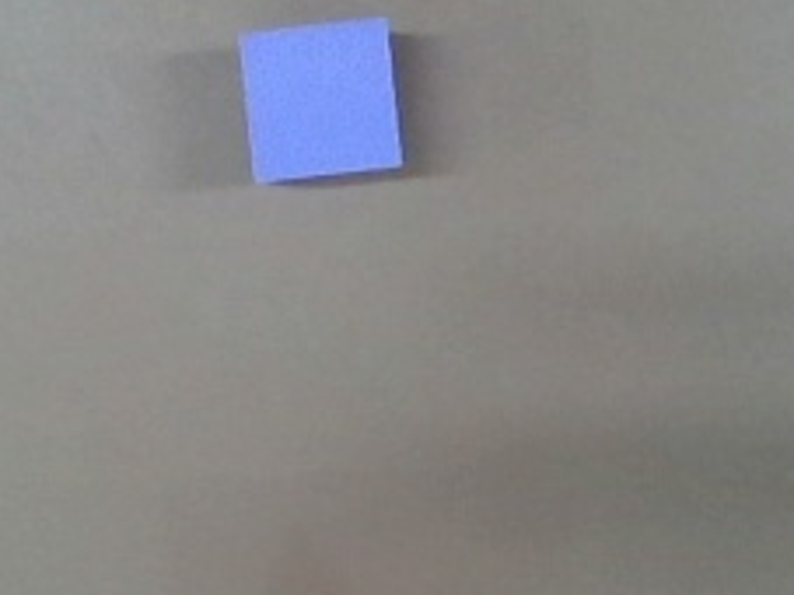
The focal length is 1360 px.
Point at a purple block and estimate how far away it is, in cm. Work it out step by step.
Position in the image: (320, 82)
Edge pixels: (314, 27), (328, 173)
Size in pixels = √((328 − 314)² + (173 − 27)²) = 147 px
True size ≈ 5.8 cm
Distance from the camera = focal length × true size ÷ size in pixels = 1360 × 5.8 ÷ 147 = 53.7 cm
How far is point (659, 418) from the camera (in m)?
0.614
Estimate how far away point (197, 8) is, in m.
0.601
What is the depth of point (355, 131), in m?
0.545
